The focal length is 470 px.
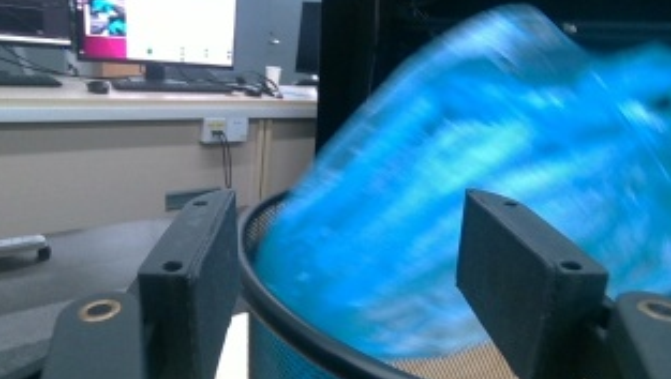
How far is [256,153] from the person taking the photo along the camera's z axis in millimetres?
1728

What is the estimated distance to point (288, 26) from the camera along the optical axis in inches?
190.83

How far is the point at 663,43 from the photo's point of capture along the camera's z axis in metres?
1.028

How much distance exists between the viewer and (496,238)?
3.79 inches

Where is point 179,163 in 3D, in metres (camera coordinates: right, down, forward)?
(-0.531, -0.087, 1.548)

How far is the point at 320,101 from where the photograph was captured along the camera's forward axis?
60.76 inches

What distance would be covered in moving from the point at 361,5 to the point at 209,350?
1510 mm

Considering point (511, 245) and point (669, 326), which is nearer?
point (669, 326)

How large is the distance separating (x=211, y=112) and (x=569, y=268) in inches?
61.81

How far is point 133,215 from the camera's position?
150.8 centimetres

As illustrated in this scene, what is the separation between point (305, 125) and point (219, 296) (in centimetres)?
176.7

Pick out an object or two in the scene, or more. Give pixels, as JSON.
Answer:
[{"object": "blue bag", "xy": [534, 189]}]

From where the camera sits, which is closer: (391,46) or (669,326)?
(669,326)

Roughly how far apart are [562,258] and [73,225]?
5.154 feet

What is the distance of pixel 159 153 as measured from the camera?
149.2 centimetres

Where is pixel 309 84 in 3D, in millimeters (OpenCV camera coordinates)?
(-130, -517, 2302)

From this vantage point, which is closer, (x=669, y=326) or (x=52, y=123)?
(x=669, y=326)

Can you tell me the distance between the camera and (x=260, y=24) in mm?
4636
